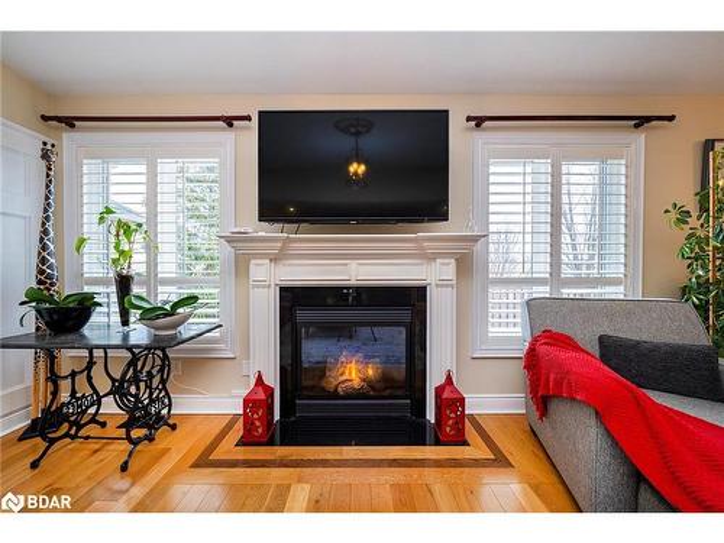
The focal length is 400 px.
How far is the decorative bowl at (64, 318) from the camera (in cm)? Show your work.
Edge pixels: (33, 309), (95, 308)
True size: about 36.0 cm
Size in pixels = sqrt((95 - 33)^2 + (309 - 308)^2) = 62 px
Distance = focal length * true size / size in pixels = 400 * 36.0 / 62 = 232.3 cm
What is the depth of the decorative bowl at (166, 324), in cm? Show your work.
Edge pixels: (141, 323), (192, 314)
True size: about 31.1 cm
Size in pixels = sqrt((192 - 141)^2 + (323 - 314)^2) = 52 px
Distance = focal length * true size / size in pixels = 400 * 31.1 / 52 = 239.2 cm
